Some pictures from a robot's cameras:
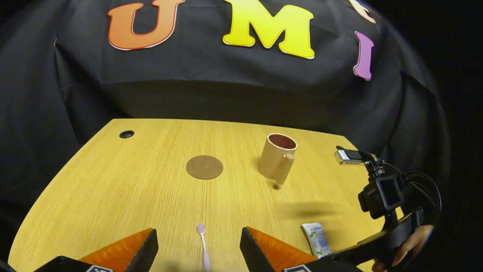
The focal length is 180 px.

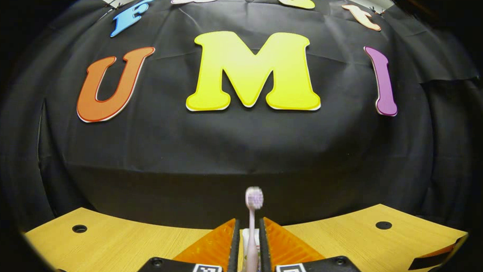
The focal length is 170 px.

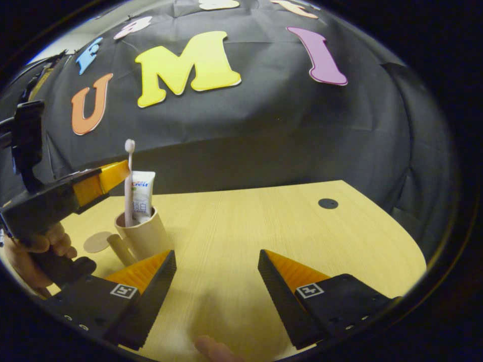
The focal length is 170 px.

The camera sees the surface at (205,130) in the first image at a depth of 56 cm.
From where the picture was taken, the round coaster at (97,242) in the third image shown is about 24 cm away.
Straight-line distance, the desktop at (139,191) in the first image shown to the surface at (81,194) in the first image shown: 14 cm.
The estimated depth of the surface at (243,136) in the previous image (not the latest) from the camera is 40 cm.
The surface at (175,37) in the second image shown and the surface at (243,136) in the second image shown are 44 cm apart.
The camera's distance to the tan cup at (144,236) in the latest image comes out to 19 cm.
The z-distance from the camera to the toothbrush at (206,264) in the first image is 18 cm.
